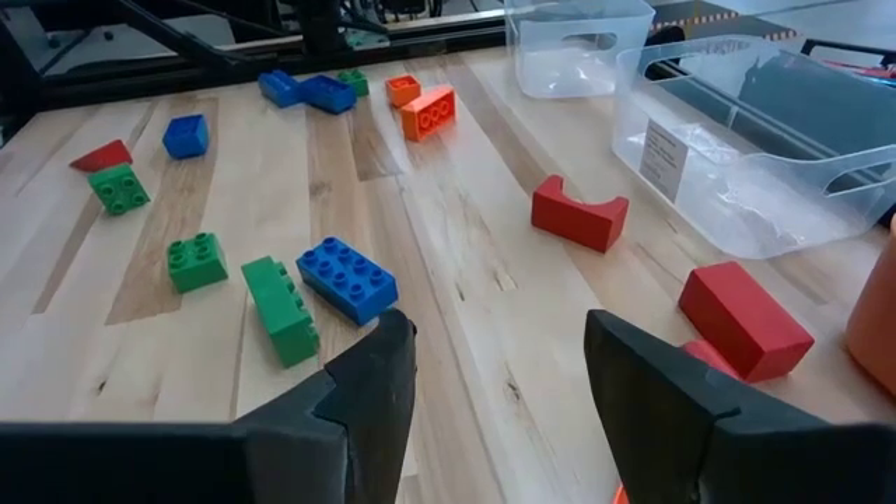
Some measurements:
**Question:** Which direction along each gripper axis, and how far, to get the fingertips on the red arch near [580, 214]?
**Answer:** The hand-frame displacement from the fingertips to the red arch near [580, 214] is 7.6 centimetres to the right, 2.7 centimetres down and 20.8 centimetres forward.

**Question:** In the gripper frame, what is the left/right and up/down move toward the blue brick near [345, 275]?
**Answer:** The alignment correction needed for the blue brick near [345, 275] in the gripper frame is 7.9 centimetres to the left and 5.4 centimetres down.

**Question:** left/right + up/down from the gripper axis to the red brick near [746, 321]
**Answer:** To line the gripper up with the red brick near [746, 321] in its own frame, it should move 14.1 centimetres to the right and 5.8 centimetres down.

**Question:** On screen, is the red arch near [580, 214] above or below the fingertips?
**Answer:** The red arch near [580, 214] appears above the fingertips in the picture.

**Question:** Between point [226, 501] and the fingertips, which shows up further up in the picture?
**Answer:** The fingertips are further up in the picture.

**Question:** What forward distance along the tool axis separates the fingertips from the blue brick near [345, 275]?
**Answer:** It's 16.3 centimetres.

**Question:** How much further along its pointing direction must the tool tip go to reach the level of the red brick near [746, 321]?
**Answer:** It's 11.1 centimetres.

